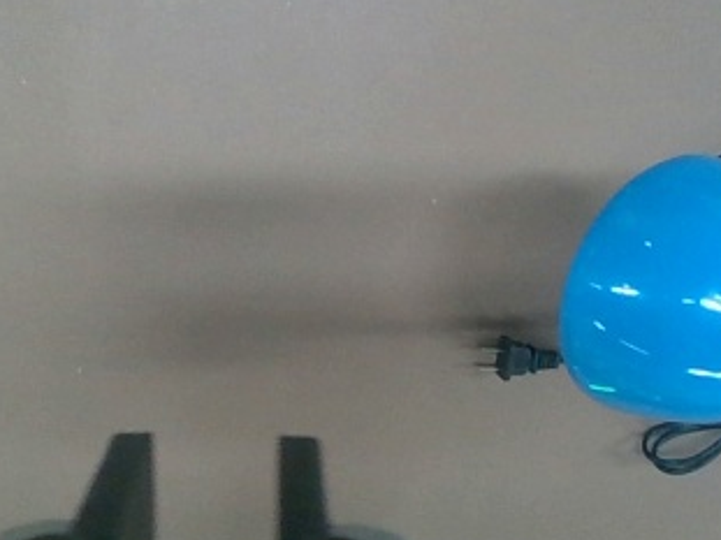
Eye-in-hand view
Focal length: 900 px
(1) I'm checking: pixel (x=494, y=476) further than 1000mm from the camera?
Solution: No.
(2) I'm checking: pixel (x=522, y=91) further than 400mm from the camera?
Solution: Yes.
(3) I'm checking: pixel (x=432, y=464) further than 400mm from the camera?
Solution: Yes.
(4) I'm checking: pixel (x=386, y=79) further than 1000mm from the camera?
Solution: No.
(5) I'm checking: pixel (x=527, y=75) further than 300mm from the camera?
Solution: Yes.
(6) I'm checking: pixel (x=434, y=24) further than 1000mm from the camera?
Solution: No.
